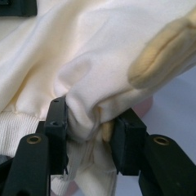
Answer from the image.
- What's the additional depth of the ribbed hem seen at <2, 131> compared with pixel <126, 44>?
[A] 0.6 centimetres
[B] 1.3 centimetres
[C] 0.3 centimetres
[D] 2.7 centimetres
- D
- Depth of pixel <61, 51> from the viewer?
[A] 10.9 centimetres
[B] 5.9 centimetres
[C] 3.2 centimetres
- A
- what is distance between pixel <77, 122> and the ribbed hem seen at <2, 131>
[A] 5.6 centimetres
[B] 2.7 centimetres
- A
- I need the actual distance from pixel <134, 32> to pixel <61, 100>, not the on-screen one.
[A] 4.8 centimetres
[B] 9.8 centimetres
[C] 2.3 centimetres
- A
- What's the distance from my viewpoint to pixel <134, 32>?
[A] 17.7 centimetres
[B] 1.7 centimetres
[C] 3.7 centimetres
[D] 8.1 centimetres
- D
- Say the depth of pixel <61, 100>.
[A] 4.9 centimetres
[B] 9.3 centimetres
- B
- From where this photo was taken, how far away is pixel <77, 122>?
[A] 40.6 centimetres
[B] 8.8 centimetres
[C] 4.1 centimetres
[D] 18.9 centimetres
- B
